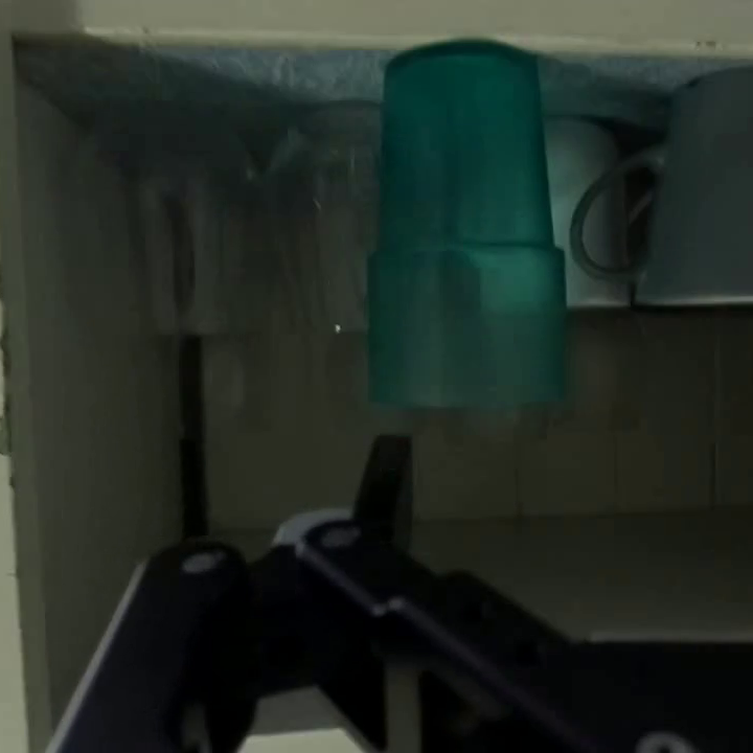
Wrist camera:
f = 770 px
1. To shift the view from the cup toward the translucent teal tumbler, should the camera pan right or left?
Left
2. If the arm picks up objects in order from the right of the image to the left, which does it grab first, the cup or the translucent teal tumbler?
The cup
